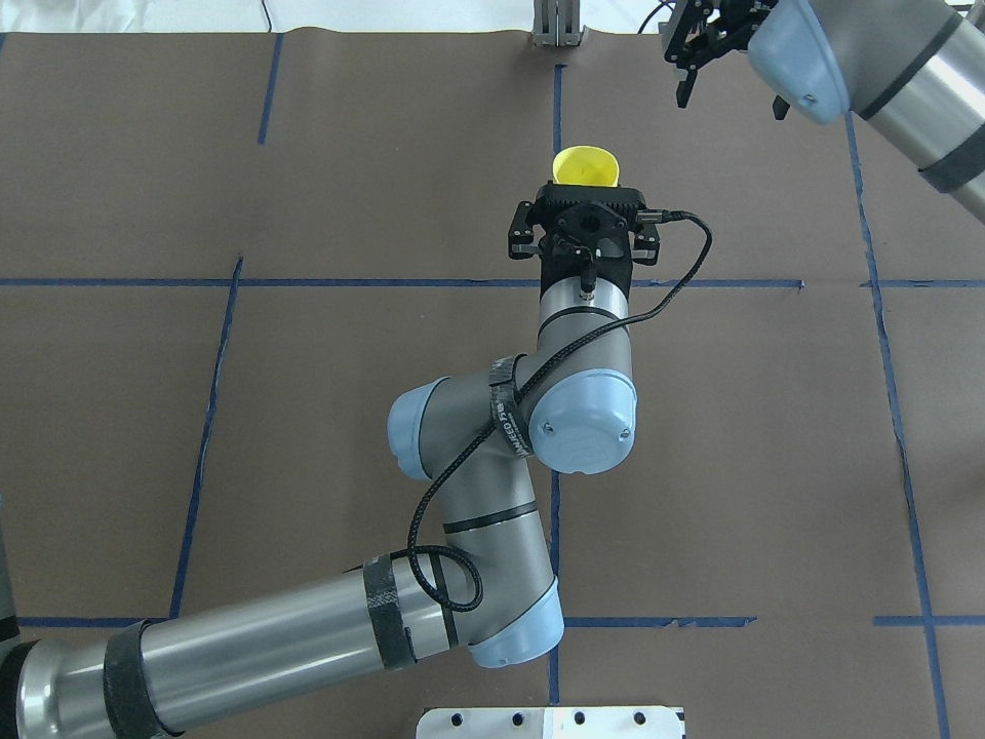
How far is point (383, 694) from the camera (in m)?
0.732
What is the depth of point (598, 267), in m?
0.580
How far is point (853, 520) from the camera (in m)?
0.795
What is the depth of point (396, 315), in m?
0.885
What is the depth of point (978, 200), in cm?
43.4
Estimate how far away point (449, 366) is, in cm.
85.8
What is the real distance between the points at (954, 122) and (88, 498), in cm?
89.4
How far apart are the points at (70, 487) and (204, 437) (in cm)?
14.9
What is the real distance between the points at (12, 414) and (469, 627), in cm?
66.2
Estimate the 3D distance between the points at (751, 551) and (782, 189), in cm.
47.1
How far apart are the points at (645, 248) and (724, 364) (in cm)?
25.0
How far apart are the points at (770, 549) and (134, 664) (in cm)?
59.7
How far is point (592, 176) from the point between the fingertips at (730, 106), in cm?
14.1
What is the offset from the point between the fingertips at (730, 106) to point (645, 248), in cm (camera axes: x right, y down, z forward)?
-7.5, 12.7, 1.4
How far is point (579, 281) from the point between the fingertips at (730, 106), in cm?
23.4
